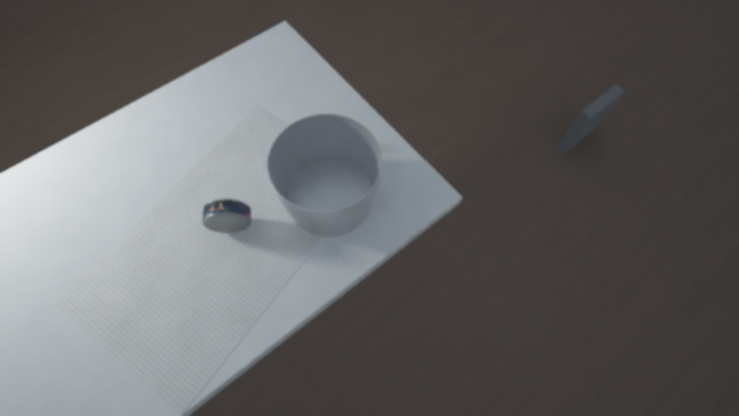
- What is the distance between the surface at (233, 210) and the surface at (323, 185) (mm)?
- 188 millimetres
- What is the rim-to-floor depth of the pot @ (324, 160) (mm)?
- 134 millimetres
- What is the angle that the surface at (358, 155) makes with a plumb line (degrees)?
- 7 degrees
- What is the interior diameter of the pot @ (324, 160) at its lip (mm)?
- 192 millimetres
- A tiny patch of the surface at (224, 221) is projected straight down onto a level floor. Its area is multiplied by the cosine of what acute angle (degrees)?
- 89 degrees
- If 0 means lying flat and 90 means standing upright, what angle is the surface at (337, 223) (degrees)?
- 85 degrees
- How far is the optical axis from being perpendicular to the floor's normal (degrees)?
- 65 degrees
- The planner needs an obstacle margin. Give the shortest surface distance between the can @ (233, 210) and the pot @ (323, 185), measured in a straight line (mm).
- 59 millimetres
